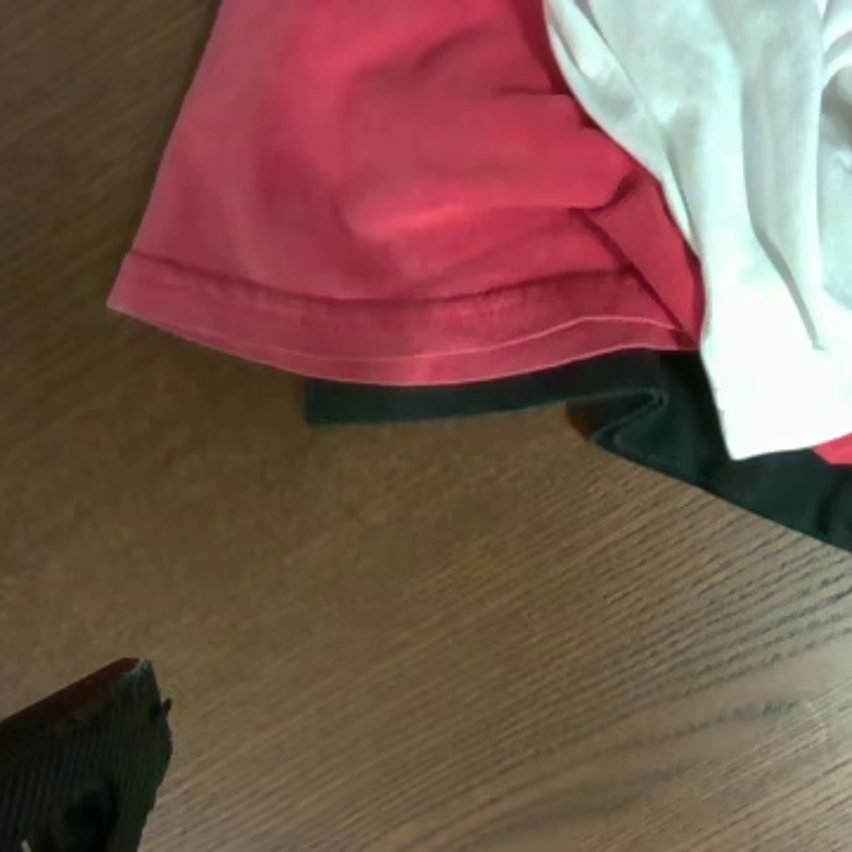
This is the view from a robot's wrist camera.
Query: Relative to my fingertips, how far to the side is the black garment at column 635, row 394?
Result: right 2.8cm
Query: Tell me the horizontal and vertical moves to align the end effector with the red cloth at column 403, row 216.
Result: left 3.0cm and up 3.8cm
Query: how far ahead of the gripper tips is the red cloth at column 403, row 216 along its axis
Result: 12.4cm
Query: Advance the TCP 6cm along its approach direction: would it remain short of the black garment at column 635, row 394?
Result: yes
